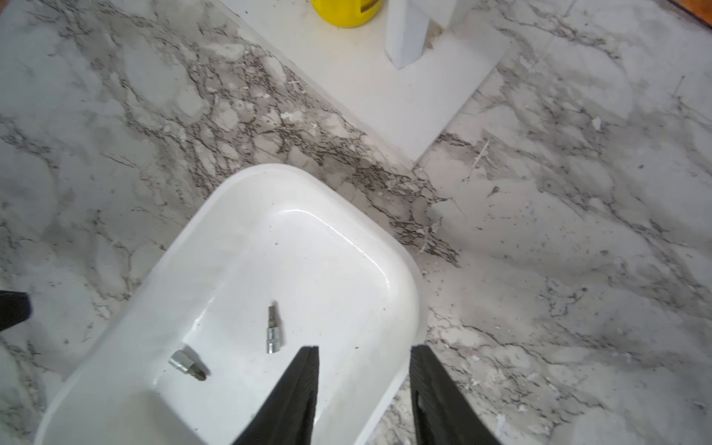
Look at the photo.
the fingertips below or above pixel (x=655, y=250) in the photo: below
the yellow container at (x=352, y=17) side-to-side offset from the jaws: 0.7 cm left
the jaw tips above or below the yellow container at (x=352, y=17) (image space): below
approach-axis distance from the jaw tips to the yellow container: 21.5 cm
